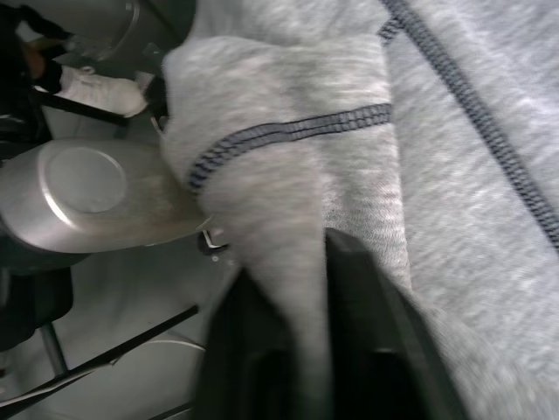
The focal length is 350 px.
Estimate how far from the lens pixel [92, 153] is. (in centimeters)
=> About 26.6cm.
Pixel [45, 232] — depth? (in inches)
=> About 9.5in.
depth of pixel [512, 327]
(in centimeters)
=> About 9.0cm.
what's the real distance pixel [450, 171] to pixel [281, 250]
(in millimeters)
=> About 65mm.
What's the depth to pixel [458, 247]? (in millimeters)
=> About 97mm.
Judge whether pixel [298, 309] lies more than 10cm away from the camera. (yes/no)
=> No.
